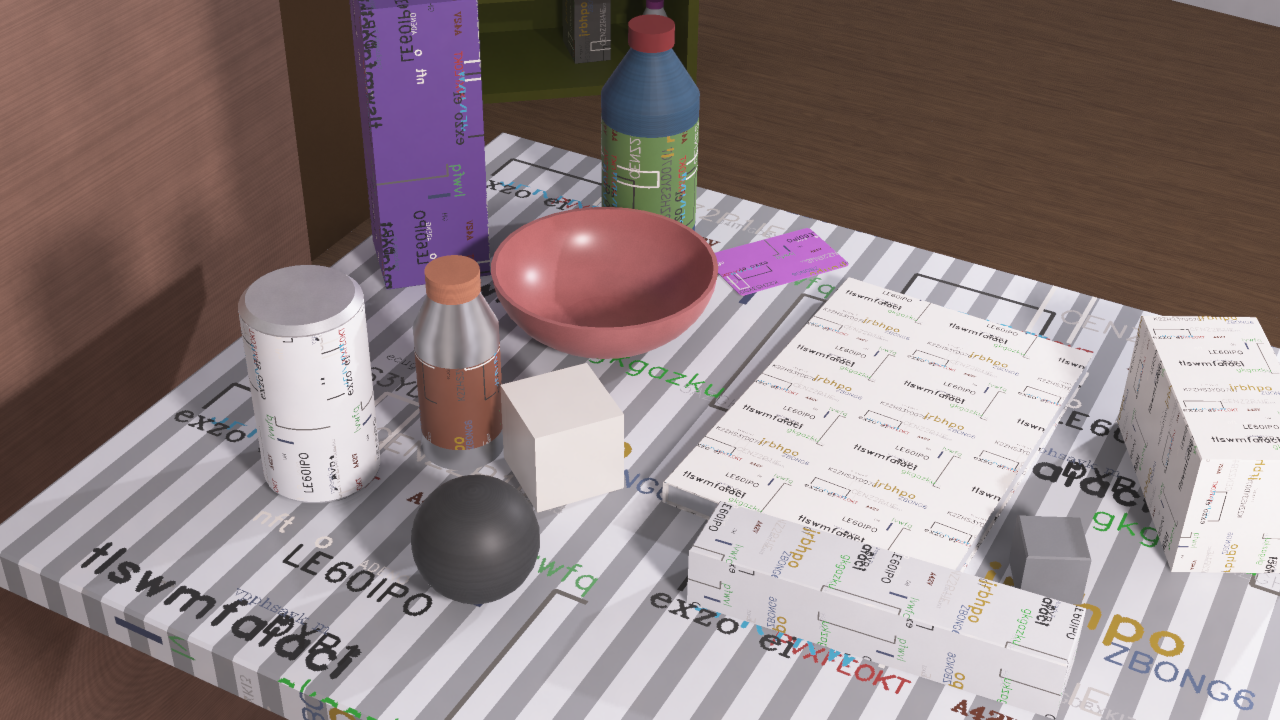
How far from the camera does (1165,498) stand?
915mm

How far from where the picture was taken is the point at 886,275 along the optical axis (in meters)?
1.138

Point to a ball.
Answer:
(475, 539)

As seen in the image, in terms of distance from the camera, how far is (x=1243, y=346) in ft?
3.080

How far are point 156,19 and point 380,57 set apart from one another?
30.0cm

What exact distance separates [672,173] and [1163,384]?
0.355 metres

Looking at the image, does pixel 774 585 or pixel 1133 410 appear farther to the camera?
pixel 1133 410

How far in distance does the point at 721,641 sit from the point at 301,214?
746mm

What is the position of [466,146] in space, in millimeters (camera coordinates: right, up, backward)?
(-111, 136, -1070)

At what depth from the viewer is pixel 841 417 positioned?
3.231 feet

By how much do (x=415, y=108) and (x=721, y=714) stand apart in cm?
43.9

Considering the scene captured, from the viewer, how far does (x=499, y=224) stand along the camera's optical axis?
1186 mm

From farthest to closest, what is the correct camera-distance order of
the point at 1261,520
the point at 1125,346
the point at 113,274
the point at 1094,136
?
the point at 1094,136, the point at 113,274, the point at 1125,346, the point at 1261,520

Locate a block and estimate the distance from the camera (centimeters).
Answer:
(1050,557), 86.4 centimeters

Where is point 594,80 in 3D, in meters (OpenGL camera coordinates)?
(-0.077, 0.473, -2.840)

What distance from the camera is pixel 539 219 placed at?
110.2cm

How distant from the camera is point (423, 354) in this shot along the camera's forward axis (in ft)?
3.039

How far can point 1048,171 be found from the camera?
103.93 inches

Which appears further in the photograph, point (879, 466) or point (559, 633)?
point (879, 466)
